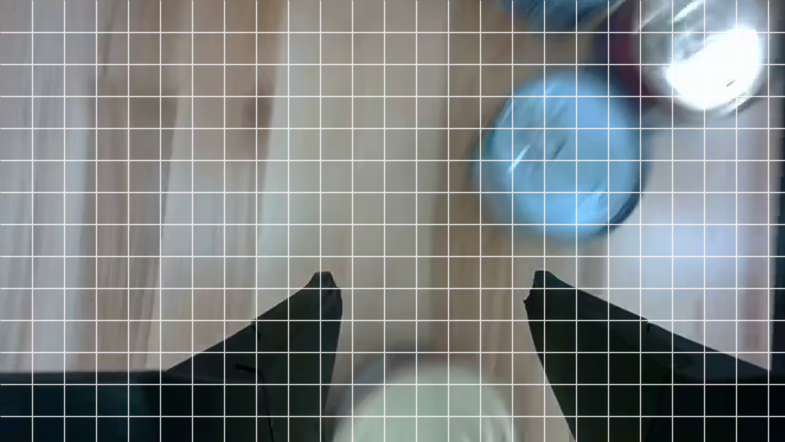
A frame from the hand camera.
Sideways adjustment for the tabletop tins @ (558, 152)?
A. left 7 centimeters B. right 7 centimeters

B

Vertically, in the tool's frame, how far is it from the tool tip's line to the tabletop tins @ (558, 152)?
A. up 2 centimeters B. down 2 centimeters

A

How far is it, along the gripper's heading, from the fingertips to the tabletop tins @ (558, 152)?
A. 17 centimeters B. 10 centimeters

B

